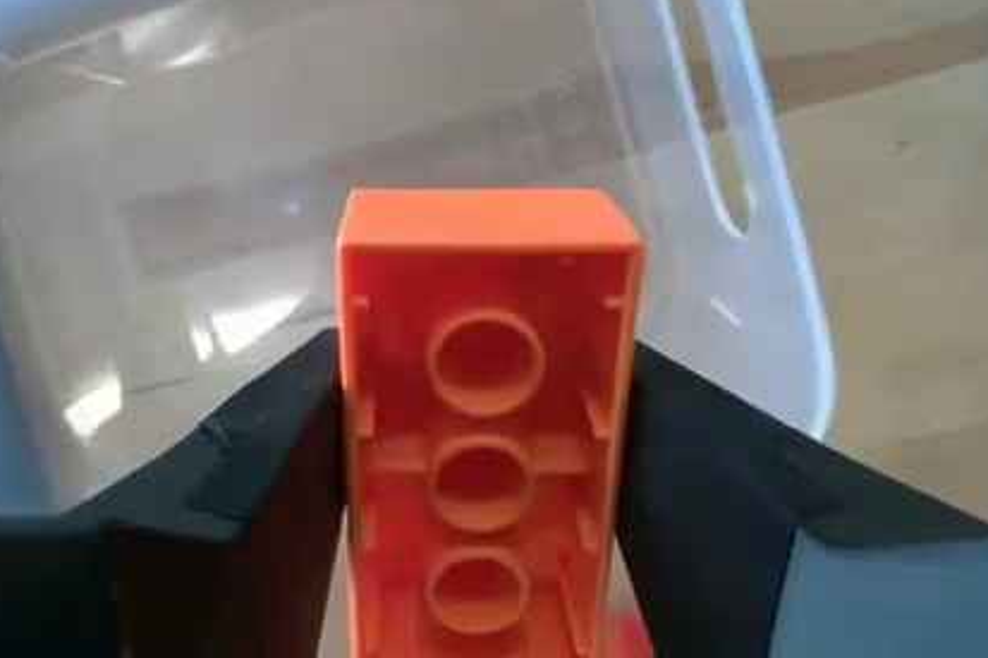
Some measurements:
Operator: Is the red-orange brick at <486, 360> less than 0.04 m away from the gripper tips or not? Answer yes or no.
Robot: yes
